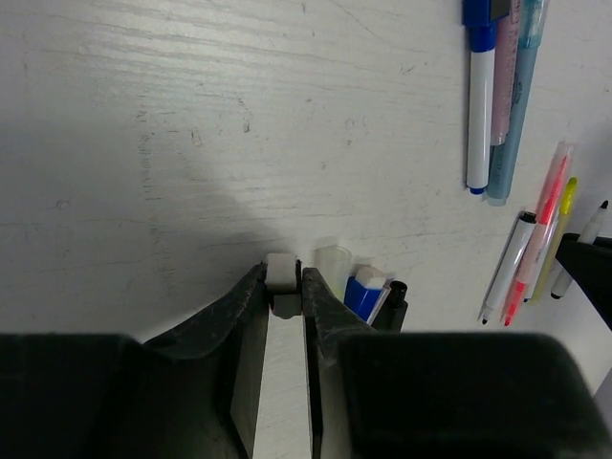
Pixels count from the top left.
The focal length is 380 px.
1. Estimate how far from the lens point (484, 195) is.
About 8.3 in.
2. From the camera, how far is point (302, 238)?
About 6.1 in.
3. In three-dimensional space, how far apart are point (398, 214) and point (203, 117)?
About 4.1 in.
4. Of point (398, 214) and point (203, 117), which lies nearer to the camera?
Point (203, 117).
